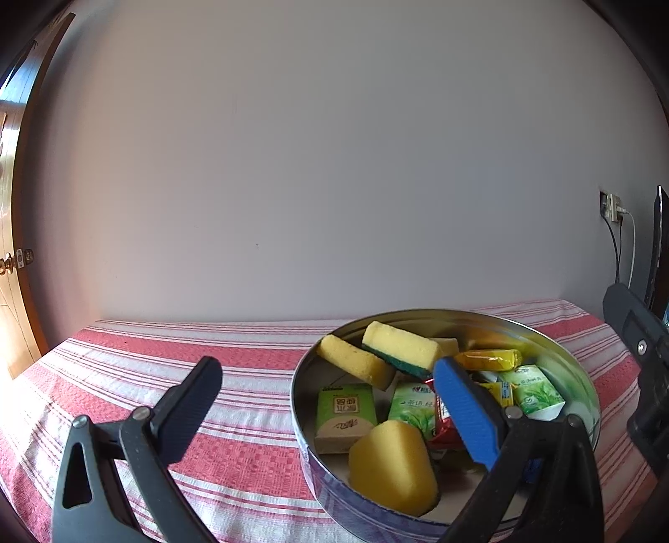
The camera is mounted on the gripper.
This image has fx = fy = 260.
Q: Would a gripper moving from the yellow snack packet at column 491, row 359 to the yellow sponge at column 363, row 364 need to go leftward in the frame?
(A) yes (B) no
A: A
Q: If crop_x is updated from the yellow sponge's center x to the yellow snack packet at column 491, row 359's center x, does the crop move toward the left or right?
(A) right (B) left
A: A
